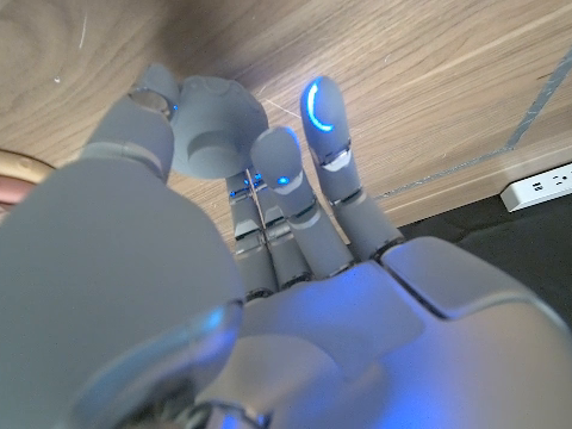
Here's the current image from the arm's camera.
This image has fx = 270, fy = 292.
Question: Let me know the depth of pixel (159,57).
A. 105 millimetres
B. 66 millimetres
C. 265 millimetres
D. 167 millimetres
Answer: D

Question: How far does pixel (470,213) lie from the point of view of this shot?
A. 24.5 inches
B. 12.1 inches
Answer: A

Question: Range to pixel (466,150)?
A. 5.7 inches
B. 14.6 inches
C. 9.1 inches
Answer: B

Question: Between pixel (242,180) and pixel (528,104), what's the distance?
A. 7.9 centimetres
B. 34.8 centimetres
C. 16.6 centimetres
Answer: B

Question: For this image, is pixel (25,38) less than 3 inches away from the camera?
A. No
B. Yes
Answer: A

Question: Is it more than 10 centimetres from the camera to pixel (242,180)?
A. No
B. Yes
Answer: B

